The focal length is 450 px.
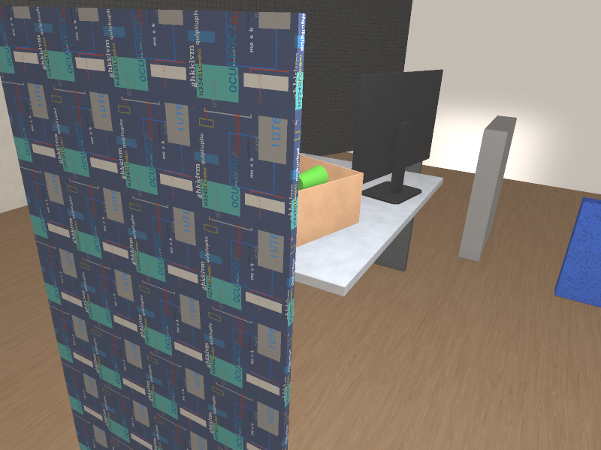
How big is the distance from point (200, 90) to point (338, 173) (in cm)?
79.7

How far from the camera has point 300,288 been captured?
281.3 cm

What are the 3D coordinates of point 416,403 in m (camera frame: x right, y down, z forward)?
(0.510, 0.787, 1.965)

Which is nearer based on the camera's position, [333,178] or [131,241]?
[131,241]

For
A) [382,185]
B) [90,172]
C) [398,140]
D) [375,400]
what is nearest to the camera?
[90,172]

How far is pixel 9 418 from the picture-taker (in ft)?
5.921

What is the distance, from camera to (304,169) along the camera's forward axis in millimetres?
1587

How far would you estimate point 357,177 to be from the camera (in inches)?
54.74

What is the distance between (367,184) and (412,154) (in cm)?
21.5

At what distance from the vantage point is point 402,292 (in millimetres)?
2822

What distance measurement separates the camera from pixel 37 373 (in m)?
2.042

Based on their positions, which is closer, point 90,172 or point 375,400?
point 90,172

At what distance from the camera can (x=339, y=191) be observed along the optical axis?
4.431ft

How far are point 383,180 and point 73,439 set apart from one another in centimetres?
161.0

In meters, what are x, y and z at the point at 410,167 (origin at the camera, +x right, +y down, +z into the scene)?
(0.689, -0.360, 2.801)

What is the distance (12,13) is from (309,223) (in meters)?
0.835

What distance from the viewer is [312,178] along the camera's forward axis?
136.9 centimetres

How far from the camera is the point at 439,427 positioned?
6.077ft

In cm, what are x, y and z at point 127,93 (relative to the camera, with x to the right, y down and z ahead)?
(-31.7, -24.1, 81.9)

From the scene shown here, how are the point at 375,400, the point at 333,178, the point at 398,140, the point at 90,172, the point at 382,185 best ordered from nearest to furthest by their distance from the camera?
the point at 90,172 < the point at 333,178 < the point at 398,140 < the point at 382,185 < the point at 375,400

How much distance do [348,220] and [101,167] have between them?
30.07 inches

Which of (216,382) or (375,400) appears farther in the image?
(375,400)

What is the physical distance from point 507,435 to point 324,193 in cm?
133.7
